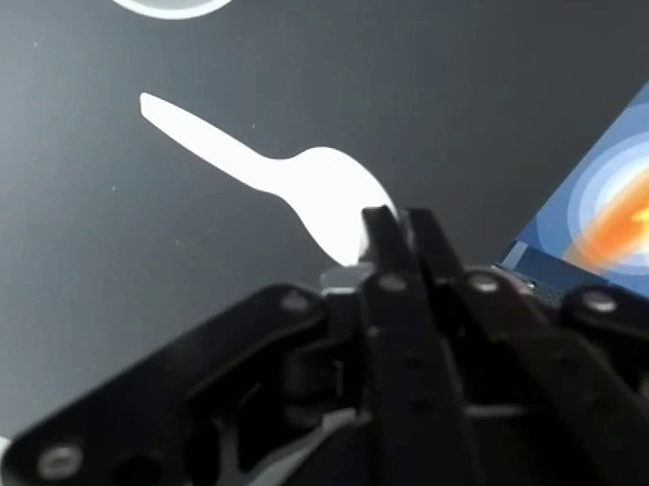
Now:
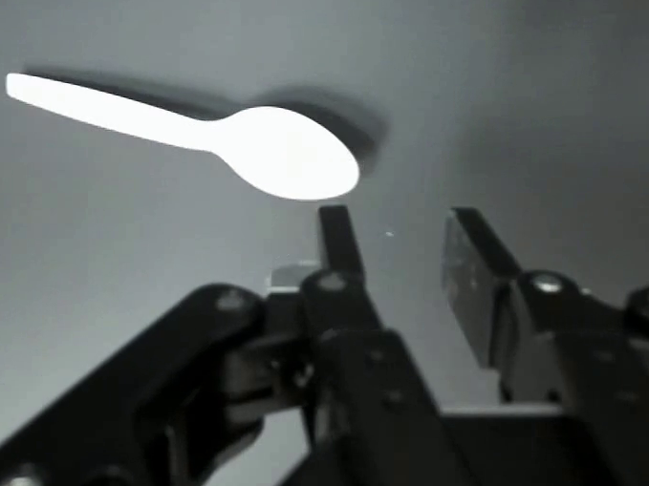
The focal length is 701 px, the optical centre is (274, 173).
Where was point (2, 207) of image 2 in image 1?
out of view
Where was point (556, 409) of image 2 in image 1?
on the gripper
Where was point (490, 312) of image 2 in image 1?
on the gripper
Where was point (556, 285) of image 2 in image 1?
on the gripper
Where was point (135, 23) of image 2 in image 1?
out of view
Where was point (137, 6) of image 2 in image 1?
out of view
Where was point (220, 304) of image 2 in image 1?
on the gripper
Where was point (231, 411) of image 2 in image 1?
on the gripper
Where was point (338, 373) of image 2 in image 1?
on the gripper
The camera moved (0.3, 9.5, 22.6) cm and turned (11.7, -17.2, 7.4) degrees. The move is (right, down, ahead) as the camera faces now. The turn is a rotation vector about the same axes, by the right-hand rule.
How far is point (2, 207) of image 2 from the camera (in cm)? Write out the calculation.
Same point in image 1: out of view, so can't triangulate
Depth by eye ~ 31.5 cm
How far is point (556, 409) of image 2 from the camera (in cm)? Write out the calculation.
Same point in image 1: it moves with the camera, so can't triangulate
Depth by eye ~ 9.8 cm
